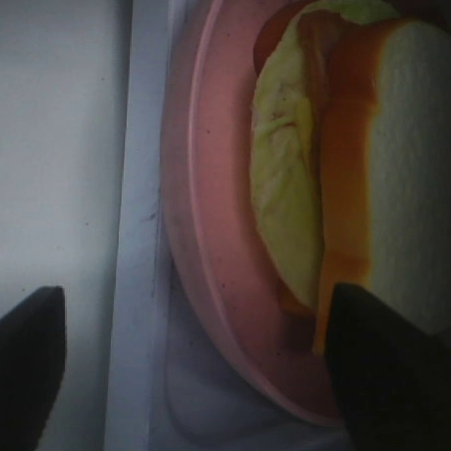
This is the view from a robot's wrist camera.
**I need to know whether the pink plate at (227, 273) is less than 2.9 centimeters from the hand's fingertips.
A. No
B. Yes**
A

